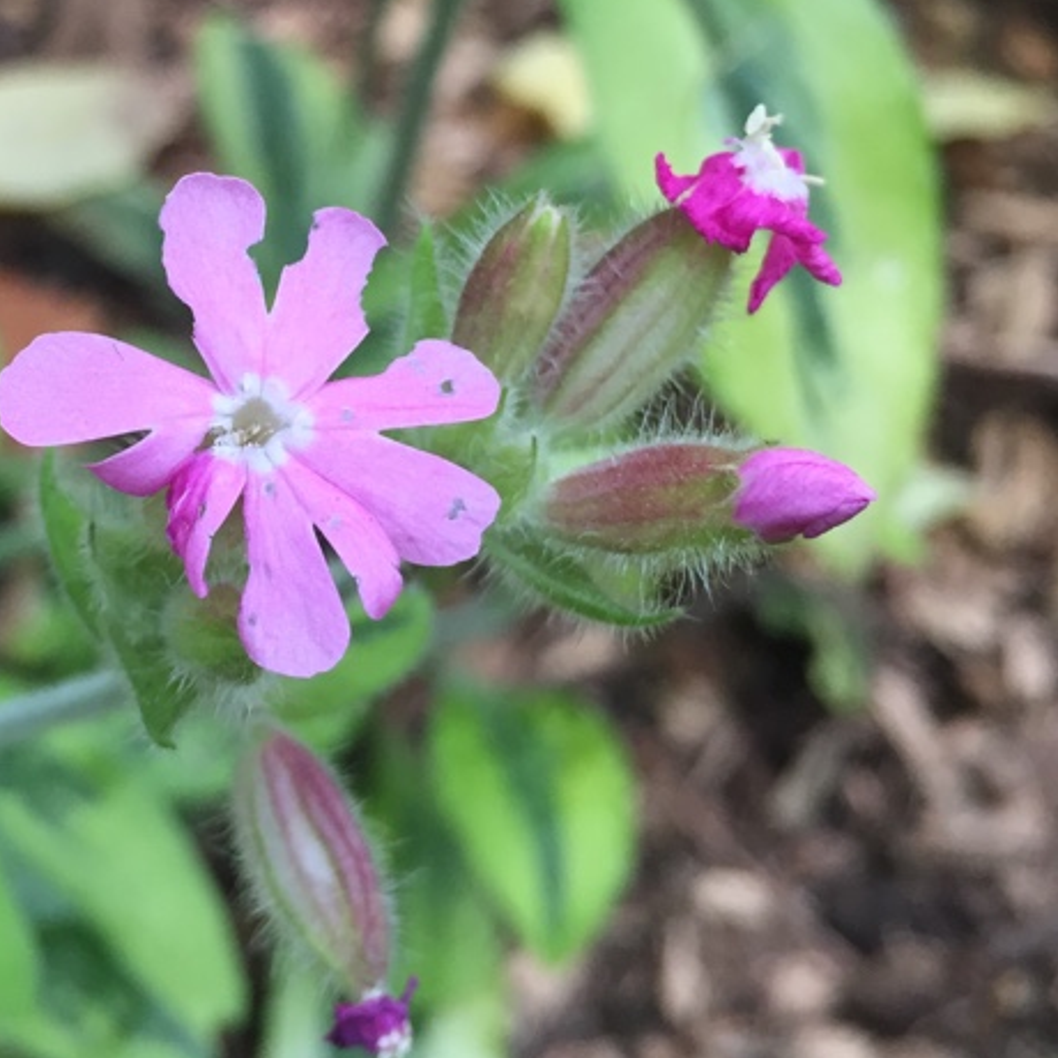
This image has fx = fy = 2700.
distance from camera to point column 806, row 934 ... 0.216 metres
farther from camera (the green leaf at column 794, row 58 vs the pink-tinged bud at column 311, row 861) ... the green leaf
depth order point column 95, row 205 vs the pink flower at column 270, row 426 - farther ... point column 95, row 205
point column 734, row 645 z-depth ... 0.231 metres
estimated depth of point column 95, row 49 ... 0.264 metres
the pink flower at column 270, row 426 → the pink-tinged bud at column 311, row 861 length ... 0.028 metres
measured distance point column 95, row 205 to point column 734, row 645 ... 0.067 metres
